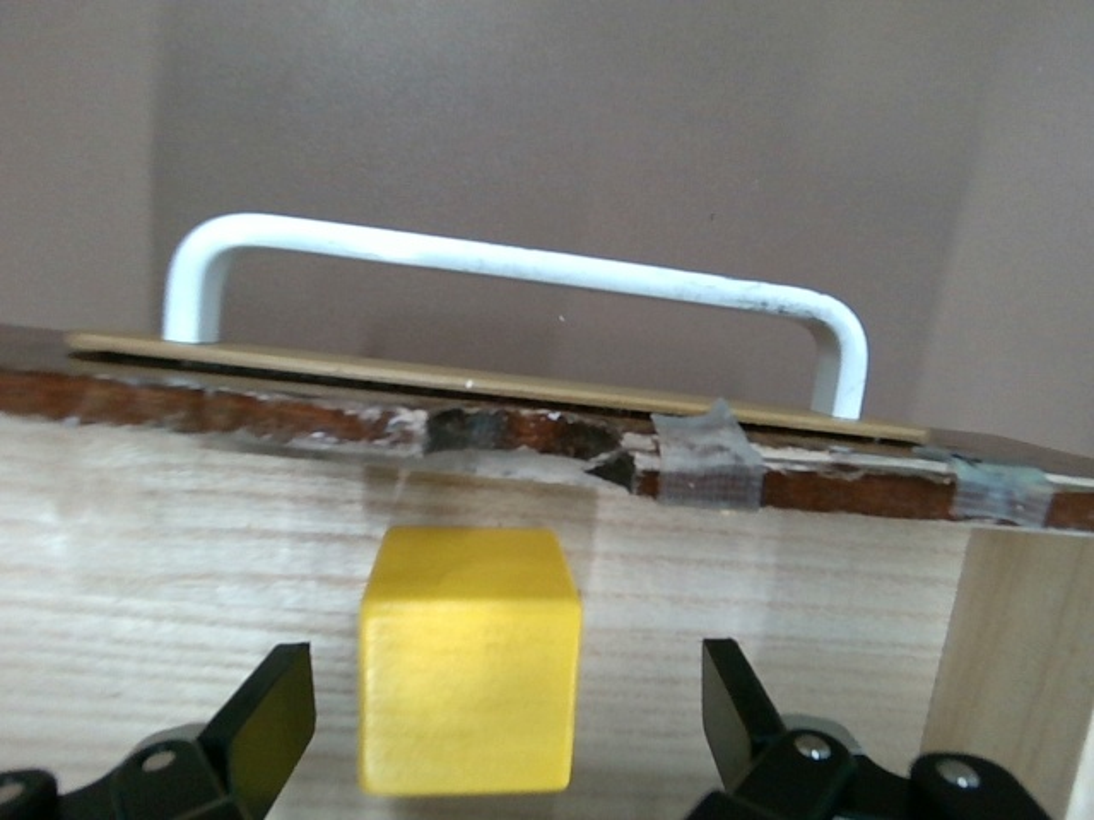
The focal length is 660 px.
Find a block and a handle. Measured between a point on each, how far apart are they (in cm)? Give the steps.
Block: pixel (469, 680), depth ≈ 13.9 cm
Handle: pixel (513, 265), depth ≈ 14.9 cm
Difference in the image plane ≈ 9.0 cm
Depth difference = 14.9 - 13.9 = 1.0 cm
Straight-line distance = √(difference in the image plane² + depth difference²) = √(9.0² + 1.0²) = 9.1 cm
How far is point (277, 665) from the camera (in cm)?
13.6
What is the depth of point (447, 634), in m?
0.136
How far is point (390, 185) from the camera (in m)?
0.276
